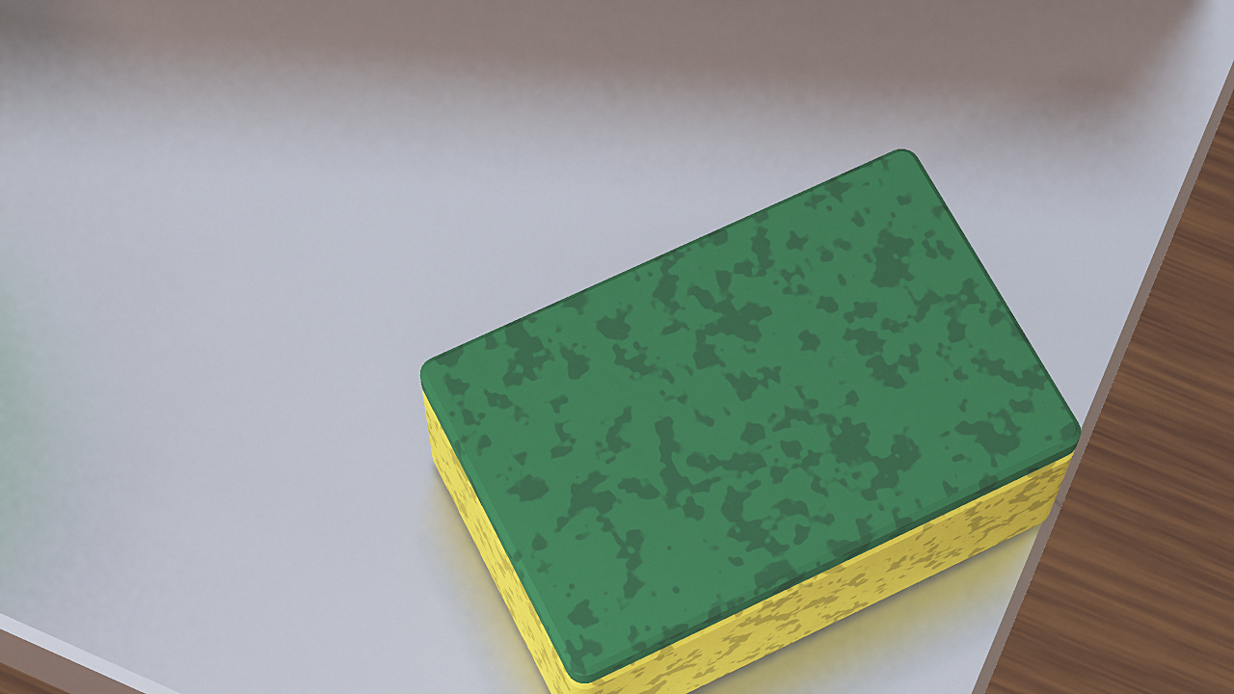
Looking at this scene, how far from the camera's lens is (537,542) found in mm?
449

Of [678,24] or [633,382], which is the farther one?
[678,24]

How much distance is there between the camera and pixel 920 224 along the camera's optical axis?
0.471 m

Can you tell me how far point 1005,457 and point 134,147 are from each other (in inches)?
6.69

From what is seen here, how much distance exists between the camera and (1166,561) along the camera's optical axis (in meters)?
1.332

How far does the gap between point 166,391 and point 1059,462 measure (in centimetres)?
15.4

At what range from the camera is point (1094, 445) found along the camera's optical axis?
1.355 meters

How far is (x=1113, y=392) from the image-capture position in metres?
1.366

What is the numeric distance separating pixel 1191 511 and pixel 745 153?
34.08 inches

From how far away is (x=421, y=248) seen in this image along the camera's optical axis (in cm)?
51.1

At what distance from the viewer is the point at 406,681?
18.86 inches

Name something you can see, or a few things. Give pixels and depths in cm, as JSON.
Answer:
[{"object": "sponge", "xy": [748, 436], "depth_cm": 45.6}]

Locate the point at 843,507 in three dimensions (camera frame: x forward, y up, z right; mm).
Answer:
(451, -25, 35)

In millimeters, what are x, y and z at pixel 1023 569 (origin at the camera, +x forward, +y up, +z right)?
(487, -38, 69)

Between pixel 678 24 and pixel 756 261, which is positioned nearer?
pixel 756 261

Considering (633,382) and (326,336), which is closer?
(633,382)

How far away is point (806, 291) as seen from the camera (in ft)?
1.529
